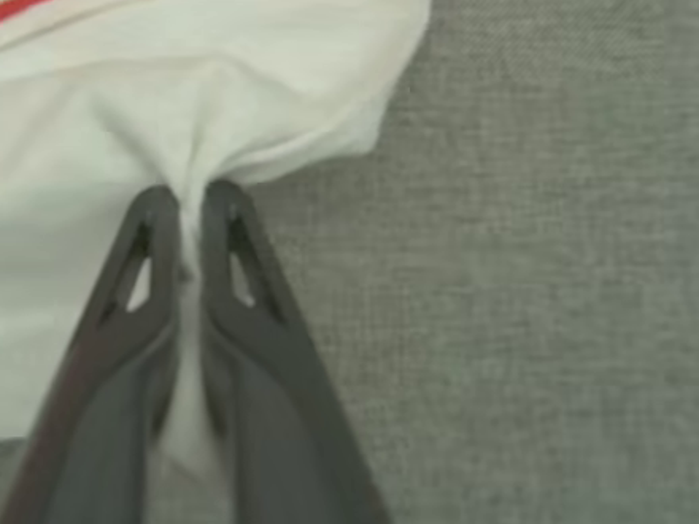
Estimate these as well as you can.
the spot at pixel x=658, y=145 distance from viewpoint:
6.1 inches
the spot at pixel x=342, y=107 distance to camera:
5.1 inches
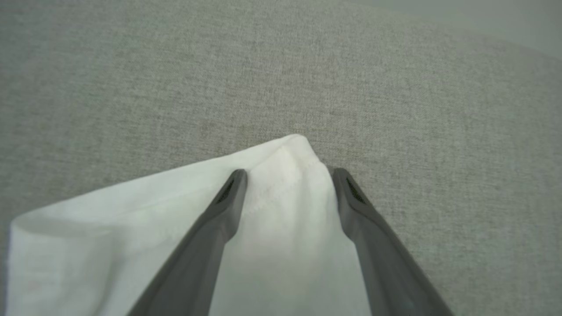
the spot at pixel x=121, y=117 distance from viewpoint:
4.3 inches
the spot at pixel x=286, y=30 distance to camera:
5.4 inches
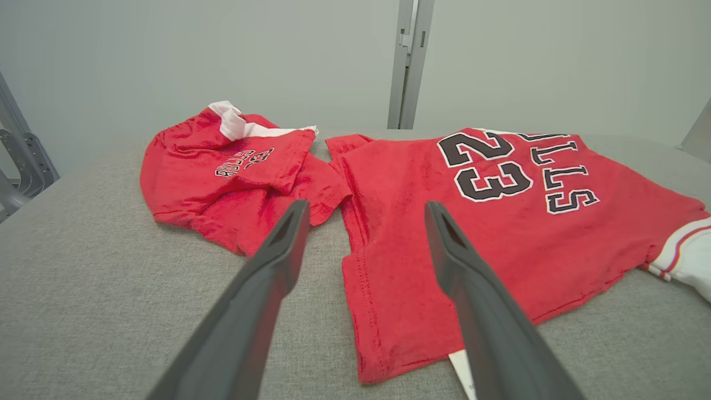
the spot at pixel x=636, y=61 distance from viewpoint:
29.4 inches
the spot at pixel x=83, y=80 distance to camera:
26.6 inches
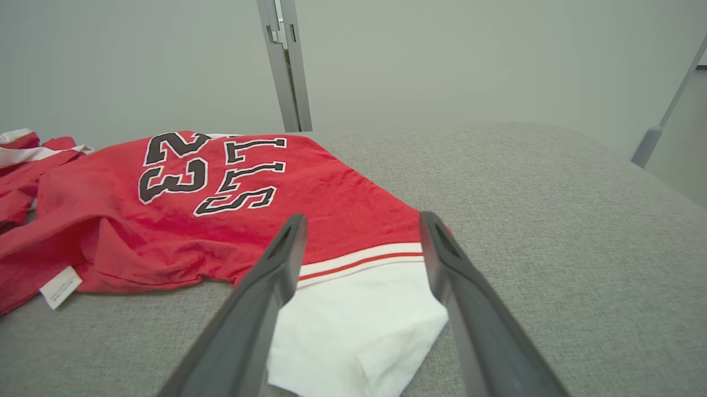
the spot at pixel x=538, y=269 distance from viewpoint:
8.4 inches
the spot at pixel x=70, y=274 distance to camera:
8.3 inches
